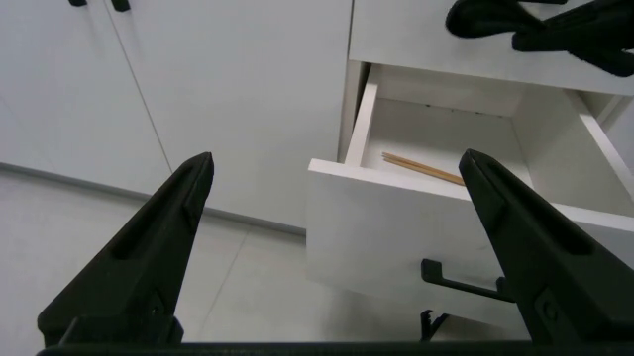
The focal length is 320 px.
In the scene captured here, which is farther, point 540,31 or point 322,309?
point 322,309

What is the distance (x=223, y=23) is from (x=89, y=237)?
0.71 m

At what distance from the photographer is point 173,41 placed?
528 millimetres

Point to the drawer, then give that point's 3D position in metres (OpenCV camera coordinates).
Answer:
(396, 227), at (0.086, 0.046, 0.340)

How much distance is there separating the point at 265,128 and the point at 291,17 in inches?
7.92

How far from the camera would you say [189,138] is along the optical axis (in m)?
0.66

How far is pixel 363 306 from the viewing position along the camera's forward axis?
0.74 m

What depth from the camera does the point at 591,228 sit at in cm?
28.1

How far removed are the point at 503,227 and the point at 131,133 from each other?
75.5 cm

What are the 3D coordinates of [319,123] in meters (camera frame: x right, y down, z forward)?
(0.008, -0.105, 0.562)

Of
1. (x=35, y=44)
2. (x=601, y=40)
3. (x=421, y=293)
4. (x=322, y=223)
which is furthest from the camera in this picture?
(x=35, y=44)

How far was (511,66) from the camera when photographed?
43.4 cm

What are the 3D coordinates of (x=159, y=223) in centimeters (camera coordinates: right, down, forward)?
(-4.3, 1.1, 9.1)

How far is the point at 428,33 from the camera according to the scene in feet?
1.41

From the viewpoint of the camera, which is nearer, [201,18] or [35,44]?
[201,18]

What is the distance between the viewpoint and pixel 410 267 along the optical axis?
0.39 metres

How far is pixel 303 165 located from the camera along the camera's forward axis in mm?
635

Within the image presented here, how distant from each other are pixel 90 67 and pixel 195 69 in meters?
0.23
